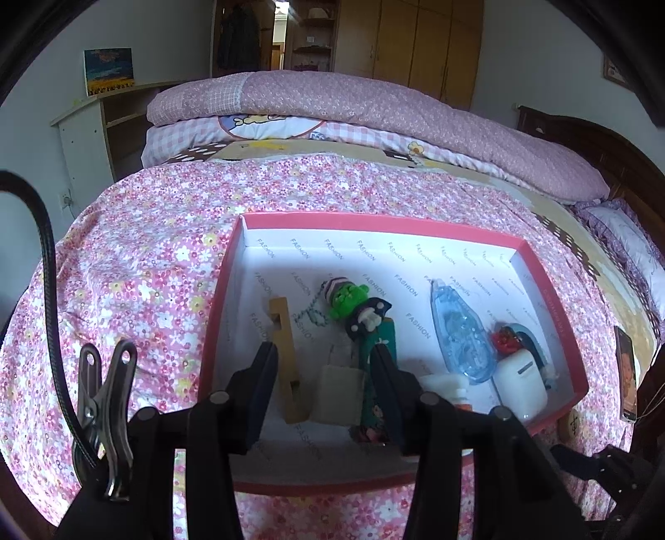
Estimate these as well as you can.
Between the pink flowered bedspread seen at (145, 258) and the white rounded earbud case seen at (519, 384), the more distant from the lens is the pink flowered bedspread.
The spot at pixel (220, 130) lies at roughly 53.1 cm from the camera.
From the viewpoint of this photo, the small beige cloth-like pouch seen at (339, 393) is 11.4 cm away.
The spot at pixel (268, 178) is at a depth of 31.5 cm.
In this image, the depth of the spot at pixel (296, 136) is roughly 57.0 cm.
The Euclidean distance from the spot at pixel (220, 130) to the small beige cloth-like pouch seen at (339, 393) measures 67.1 cm.
The spot at pixel (286, 103) sits 50.2 cm from the camera.
The straight-line distance between the white rounded earbud case seen at (519, 384) and the pink flowered bedspread seen at (145, 258) is 29.4 cm.
